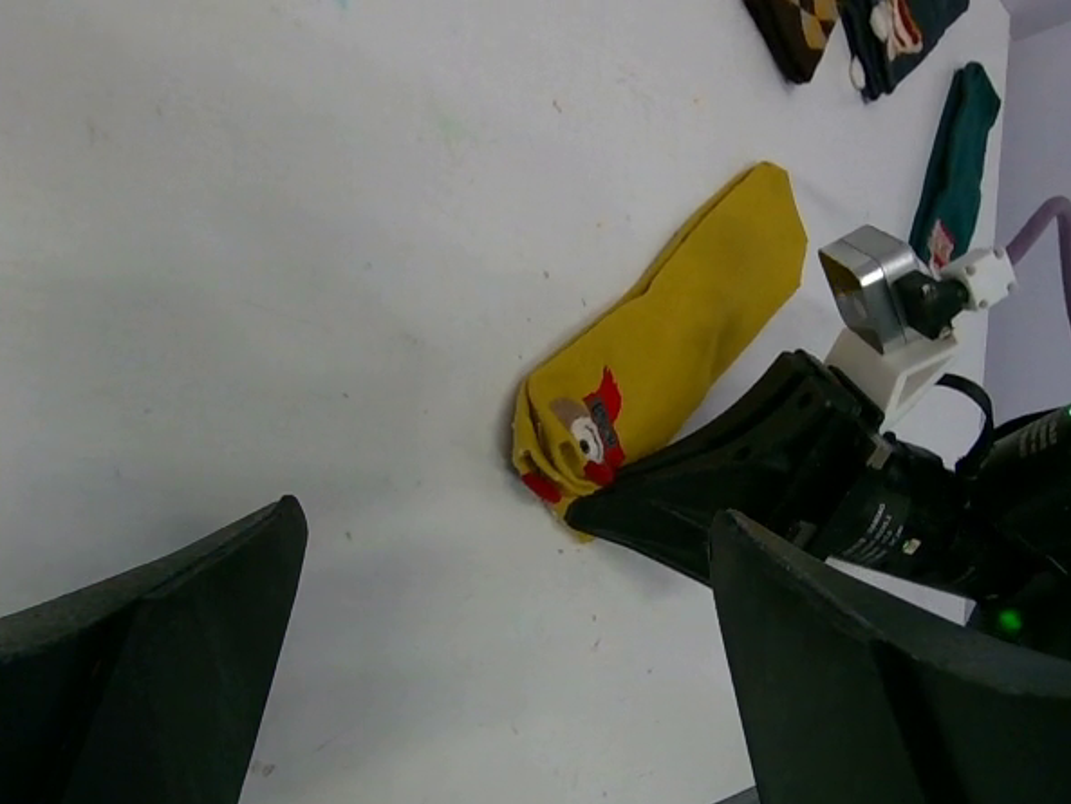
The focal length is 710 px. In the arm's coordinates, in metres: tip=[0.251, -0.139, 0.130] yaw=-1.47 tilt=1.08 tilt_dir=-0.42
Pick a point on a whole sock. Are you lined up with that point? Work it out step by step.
Whole sock: at (681, 335)
Going straight down, the gripper lands at: (273, 484)
Error right in the picture ~ 0.207 m
Error up in the picture ~ 0.069 m
Picture right, in the arm's axes = (cos(yaw), sin(yaw)) = (cos(-1.47), sin(-1.47)) = (0.101, -0.995)
Picture up, in the arm's axes = (-sin(yaw), cos(yaw)) = (0.995, 0.101)
Move = error right * picture right + error up * picture up = 0.207 * (0.101, -0.995) + 0.069 * (0.995, 0.101) = (0.090, -0.199) m
Goal = tip + move = (0.251, -0.139) + (0.090, -0.199) = (0.341, -0.338) m
Distance to move = sqrt(0.090**2 + (-0.199)**2) = 0.218 m
Lined up (within 0.02 m)? 0.218 >= 0.02, so no
